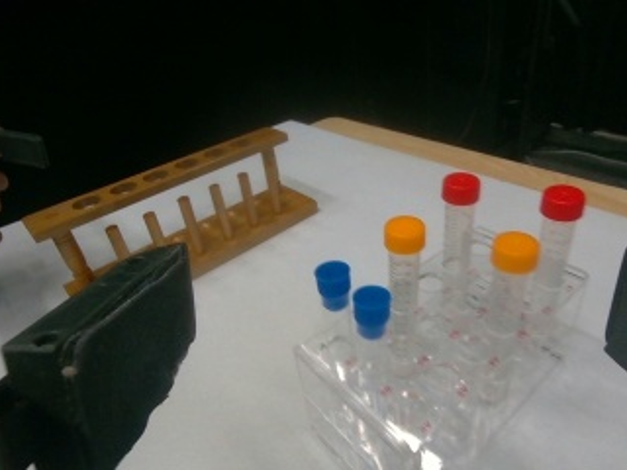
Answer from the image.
wondering how long the blue screw cap at 332,273 is
Report lengths in cm. Return JSON.
Answer:
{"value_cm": 2}
How wide should I open the fingers to get around the orange cap at 404,226, in cm? Return JSON.
Answer:
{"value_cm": 2}
Quick check: how far is the blue screw cap at 332,273 from the orange cap at 404,226, in cm? Return JSON.
Answer:
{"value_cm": 5}
